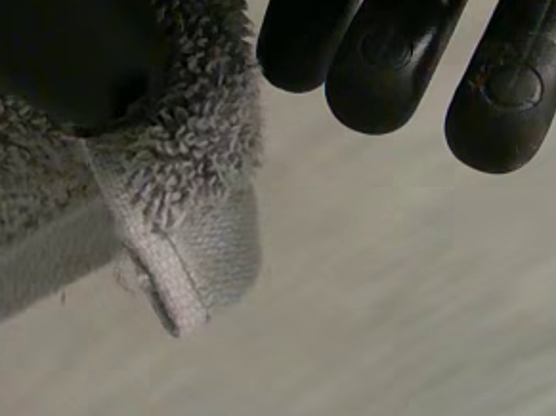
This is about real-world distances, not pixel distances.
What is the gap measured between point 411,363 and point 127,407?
227mm

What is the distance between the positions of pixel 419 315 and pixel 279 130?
18.7 centimetres

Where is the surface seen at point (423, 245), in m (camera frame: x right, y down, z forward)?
(0.114, 0.029, 0.601)

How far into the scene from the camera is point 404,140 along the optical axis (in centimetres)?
58.4

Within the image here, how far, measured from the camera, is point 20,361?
0.574 meters

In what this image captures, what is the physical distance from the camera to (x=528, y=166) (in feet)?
1.967

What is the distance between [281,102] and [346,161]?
68 mm

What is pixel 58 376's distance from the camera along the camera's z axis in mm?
580

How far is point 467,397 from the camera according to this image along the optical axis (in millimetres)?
629

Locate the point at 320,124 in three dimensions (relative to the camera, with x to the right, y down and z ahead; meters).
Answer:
(0.032, -0.064, 0.573)

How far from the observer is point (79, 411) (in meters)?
0.587

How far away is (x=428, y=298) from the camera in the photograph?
23.99 inches

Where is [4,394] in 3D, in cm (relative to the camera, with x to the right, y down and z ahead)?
(-20.7, 14.0, 57.7)

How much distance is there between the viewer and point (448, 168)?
0.593 metres

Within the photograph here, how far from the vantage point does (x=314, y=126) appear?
57.3 cm
